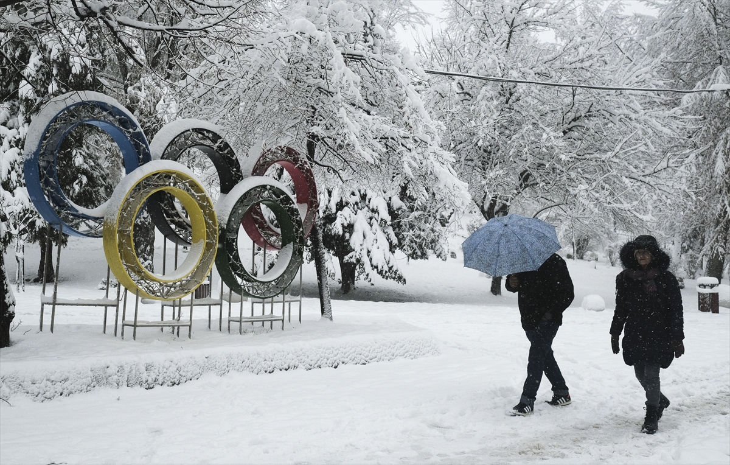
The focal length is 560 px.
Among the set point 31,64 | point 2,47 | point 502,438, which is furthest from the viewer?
point 31,64

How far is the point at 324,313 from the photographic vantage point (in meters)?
9.77

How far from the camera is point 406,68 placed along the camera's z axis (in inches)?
354

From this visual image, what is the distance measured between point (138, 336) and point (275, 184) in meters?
2.85

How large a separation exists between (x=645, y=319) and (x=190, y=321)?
5393mm

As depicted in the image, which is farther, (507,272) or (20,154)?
(20,154)

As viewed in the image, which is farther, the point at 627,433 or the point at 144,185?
the point at 144,185

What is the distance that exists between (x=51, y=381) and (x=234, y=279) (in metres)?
2.74

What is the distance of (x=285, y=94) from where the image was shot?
27.8ft

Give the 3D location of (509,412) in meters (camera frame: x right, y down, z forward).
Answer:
(1.45, 1.81, 5.62)

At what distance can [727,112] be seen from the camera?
20.0m

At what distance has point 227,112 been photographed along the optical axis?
862 cm

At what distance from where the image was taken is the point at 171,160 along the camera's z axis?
24.6 feet

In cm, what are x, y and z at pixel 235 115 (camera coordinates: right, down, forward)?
(-205, -184, 883)

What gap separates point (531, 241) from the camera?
5.51 metres

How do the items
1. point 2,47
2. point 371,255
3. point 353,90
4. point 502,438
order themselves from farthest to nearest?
point 371,255, point 353,90, point 2,47, point 502,438

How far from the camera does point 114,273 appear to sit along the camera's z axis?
6.91m

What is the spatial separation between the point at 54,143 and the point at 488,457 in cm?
594

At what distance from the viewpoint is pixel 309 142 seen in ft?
33.7

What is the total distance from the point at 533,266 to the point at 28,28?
6.02 meters

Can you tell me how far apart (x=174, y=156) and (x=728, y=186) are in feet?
61.9

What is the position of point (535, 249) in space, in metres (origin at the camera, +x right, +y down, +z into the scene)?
(1.66, 0.17, 5.44)

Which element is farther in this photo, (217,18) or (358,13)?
(358,13)
